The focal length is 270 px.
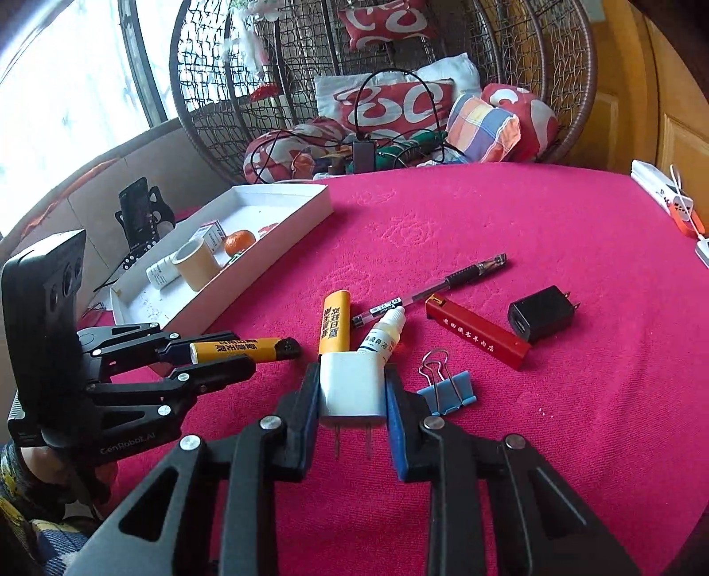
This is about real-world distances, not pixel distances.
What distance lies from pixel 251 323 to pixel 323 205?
0.590 ft

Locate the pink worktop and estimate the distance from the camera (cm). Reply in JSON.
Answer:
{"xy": [554, 213], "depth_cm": 24.3}

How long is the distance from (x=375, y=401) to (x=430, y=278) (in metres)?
0.148

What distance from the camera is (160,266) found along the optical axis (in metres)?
0.314

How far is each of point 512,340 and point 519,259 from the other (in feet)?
0.343

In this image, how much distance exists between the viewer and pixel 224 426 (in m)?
0.171

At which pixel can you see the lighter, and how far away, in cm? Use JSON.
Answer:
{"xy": [237, 350], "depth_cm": 16.1}

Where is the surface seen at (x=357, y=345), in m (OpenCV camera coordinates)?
(0.004, 0.033, 0.196)

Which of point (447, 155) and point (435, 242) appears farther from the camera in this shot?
point (447, 155)

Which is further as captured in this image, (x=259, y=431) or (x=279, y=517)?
(x=279, y=517)

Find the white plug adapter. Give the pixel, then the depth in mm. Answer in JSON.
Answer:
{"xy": [352, 388], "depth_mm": 104}

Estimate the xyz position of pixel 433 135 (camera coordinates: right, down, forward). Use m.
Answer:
(0.210, -0.422, 0.589)

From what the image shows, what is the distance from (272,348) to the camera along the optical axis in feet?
0.575

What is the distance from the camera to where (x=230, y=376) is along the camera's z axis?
0.480 feet

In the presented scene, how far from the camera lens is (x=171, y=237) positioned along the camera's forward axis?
391mm

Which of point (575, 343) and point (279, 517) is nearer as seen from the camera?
point (279, 517)

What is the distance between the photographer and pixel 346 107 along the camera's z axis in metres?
0.701

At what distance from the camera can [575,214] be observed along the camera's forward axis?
9.15 inches

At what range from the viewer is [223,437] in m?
0.165

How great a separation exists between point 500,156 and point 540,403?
16.21 inches

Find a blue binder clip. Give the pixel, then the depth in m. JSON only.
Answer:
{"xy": [446, 390], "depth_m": 0.140}
